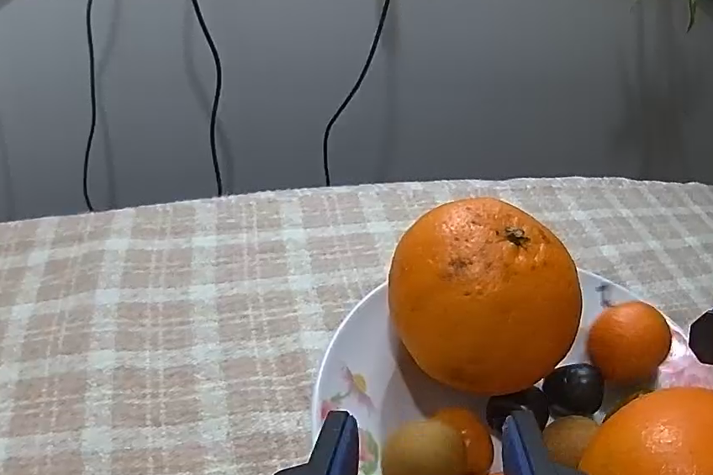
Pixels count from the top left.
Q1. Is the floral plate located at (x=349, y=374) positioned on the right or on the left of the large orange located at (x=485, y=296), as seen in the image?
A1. left

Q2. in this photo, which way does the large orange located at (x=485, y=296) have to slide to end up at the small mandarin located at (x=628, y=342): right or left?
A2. right

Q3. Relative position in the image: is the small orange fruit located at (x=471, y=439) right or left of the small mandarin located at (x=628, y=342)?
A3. left

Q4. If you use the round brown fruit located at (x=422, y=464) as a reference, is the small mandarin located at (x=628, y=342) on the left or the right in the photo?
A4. right

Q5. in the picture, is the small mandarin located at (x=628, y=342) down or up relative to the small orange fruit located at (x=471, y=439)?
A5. up

